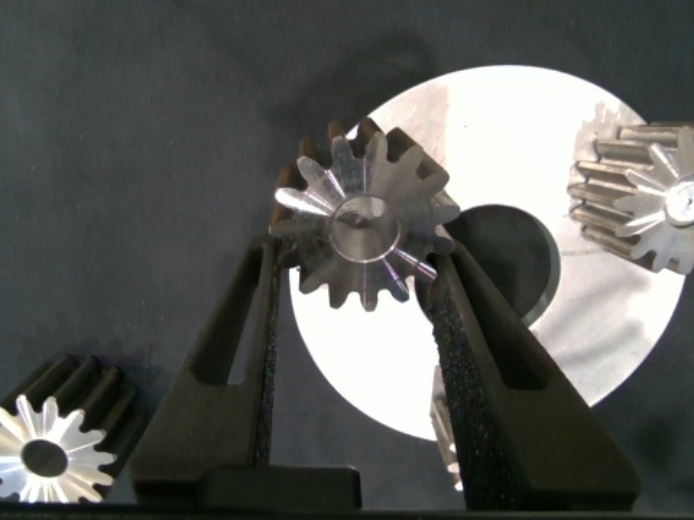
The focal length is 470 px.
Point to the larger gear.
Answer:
(365,230)

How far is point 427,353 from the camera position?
179 mm

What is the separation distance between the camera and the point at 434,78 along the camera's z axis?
0.517 ft

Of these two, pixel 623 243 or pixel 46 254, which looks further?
pixel 46 254

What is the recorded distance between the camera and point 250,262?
105mm

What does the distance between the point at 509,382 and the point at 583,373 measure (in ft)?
0.38

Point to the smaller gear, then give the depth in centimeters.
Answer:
(45, 455), 15.5 centimeters

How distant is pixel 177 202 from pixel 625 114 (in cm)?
15.3

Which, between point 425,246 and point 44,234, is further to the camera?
point 44,234

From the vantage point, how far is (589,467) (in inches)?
2.67

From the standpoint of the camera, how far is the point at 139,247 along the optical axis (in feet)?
0.55

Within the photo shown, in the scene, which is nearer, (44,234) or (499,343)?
(499,343)

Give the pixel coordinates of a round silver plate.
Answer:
(529,130)

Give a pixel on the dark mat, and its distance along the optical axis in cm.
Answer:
[25,145], 15.4 cm

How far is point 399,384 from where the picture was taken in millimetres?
181

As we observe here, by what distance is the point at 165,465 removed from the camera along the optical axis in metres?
0.06

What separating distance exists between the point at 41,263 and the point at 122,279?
0.100ft

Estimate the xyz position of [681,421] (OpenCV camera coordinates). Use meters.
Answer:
(0.137, 0.067, 0.203)

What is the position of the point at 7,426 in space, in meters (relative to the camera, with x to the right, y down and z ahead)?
(-0.114, 0.057, 0.149)

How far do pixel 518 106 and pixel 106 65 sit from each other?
136 millimetres

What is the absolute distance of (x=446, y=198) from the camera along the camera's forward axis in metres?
0.11
